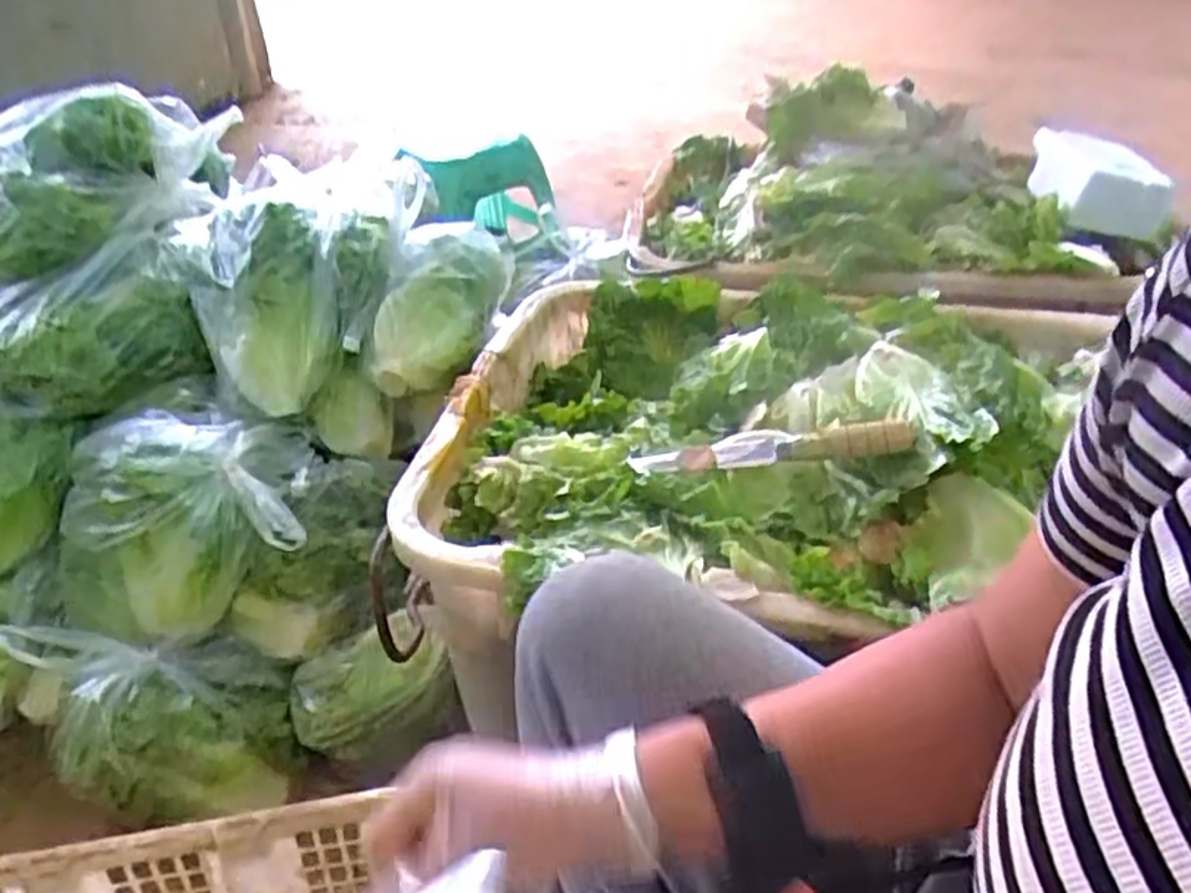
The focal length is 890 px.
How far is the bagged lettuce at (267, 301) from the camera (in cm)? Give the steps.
Edge pixels: (237, 193), (300, 413)
Physical span ≈ 23.8 cm
Span in the image = sqrt((300 - 237)^2 + (413 - 193)^2) = 229 px
Depth = focal length * physical span / span in the image = 890 * 23.8 / 229 = 92.5 cm
